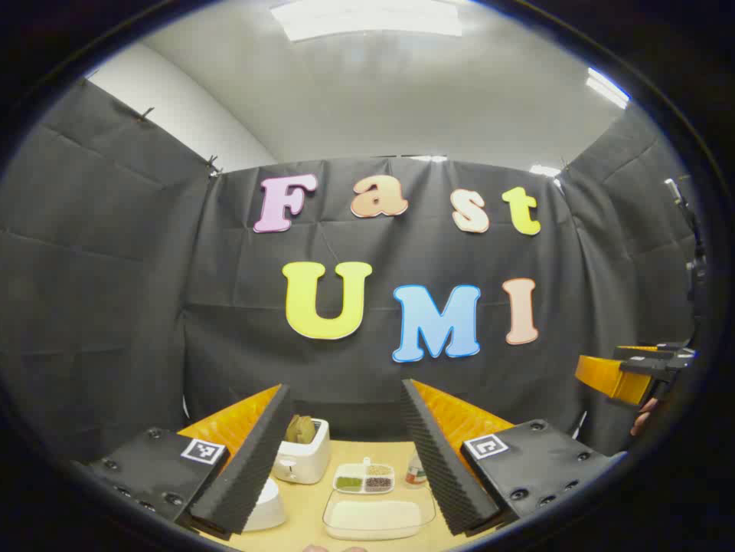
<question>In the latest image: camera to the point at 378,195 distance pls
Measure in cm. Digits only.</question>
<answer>103.5</answer>
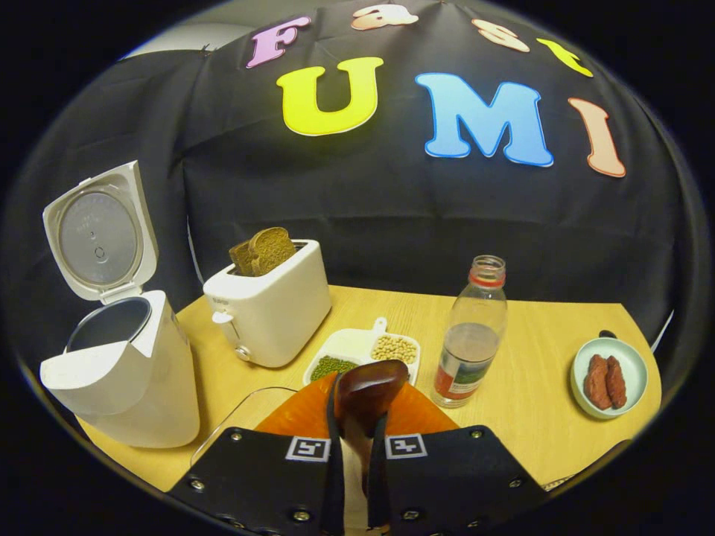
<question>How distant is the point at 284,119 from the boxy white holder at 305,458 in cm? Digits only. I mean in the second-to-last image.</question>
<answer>286.6</answer>
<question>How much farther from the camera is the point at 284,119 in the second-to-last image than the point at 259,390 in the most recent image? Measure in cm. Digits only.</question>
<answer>160.7</answer>
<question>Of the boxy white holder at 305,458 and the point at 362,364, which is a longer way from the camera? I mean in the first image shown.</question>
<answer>point at 362,364</answer>
